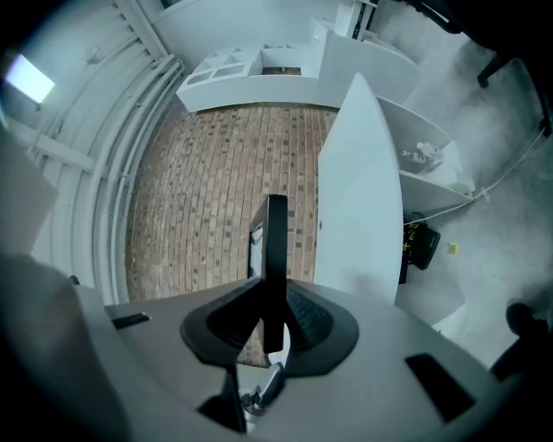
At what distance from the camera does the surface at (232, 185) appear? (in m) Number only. 0.885
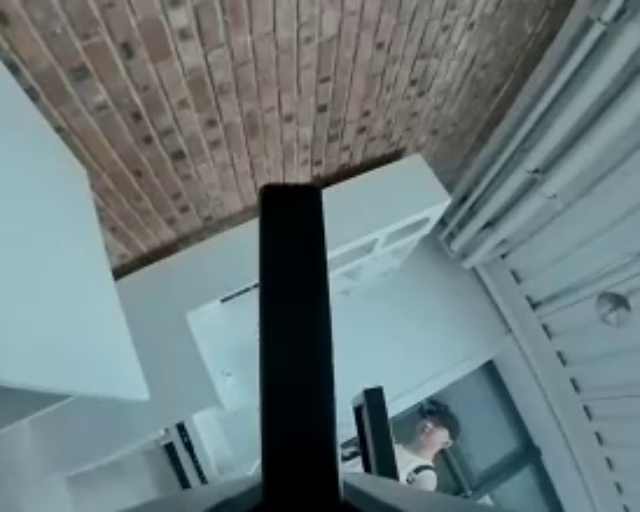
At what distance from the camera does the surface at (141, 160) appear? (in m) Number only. 0.706
